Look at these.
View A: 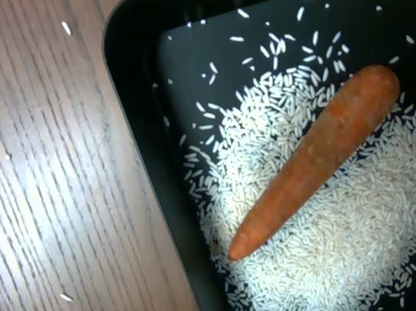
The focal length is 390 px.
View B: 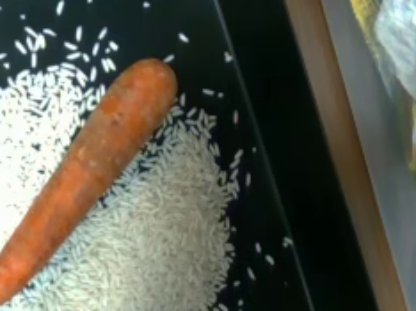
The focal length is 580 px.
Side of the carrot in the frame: left.
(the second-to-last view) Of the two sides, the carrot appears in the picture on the right.
